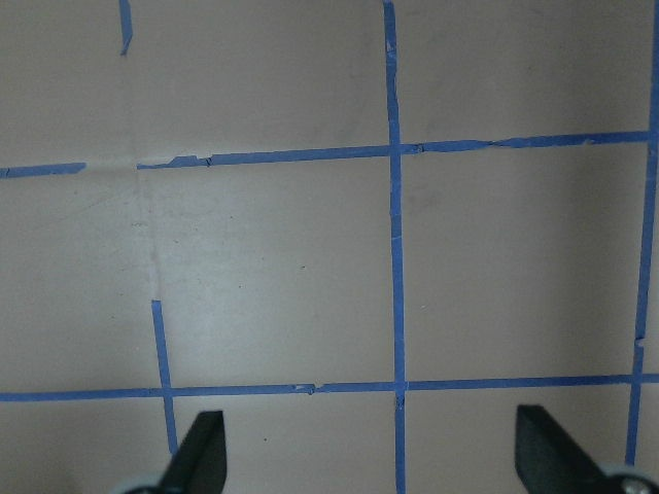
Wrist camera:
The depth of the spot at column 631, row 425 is 50.6 centimeters.
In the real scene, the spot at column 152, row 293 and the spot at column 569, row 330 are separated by 43.1 centimeters, point to point.
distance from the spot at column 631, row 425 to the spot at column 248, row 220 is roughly 45.8 centimeters
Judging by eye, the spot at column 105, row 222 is 48.4 centimeters from the camera.
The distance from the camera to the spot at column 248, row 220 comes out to 47.7 centimeters.
